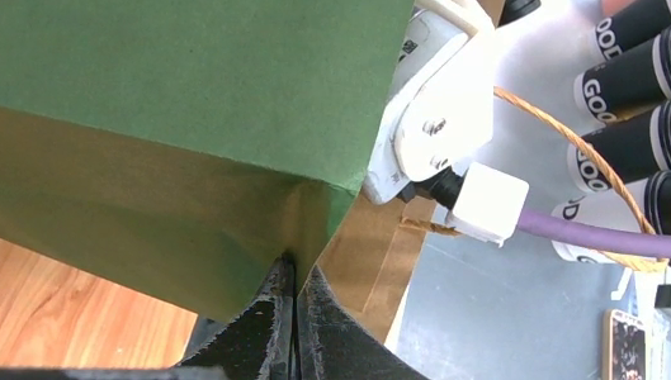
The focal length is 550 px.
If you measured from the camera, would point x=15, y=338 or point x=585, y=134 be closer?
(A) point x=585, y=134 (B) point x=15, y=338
B
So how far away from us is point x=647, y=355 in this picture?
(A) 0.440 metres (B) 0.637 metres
B
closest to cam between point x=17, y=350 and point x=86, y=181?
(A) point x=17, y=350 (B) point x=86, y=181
B
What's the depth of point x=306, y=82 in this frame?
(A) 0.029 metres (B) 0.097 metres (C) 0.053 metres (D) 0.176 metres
B
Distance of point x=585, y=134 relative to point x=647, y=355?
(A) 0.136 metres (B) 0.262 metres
B
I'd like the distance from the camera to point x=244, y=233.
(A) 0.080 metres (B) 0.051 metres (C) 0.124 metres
C
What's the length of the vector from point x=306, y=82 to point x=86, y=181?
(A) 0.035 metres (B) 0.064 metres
B
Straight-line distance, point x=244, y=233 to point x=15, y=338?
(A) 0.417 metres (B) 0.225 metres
B
